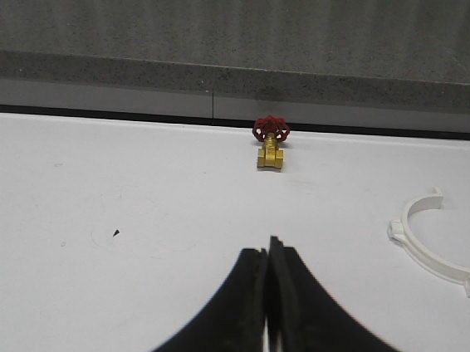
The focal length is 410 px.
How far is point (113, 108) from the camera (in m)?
0.606
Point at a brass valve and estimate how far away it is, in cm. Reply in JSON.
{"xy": [270, 130], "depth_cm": 57.2}
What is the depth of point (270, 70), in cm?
56.5
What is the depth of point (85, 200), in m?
0.475
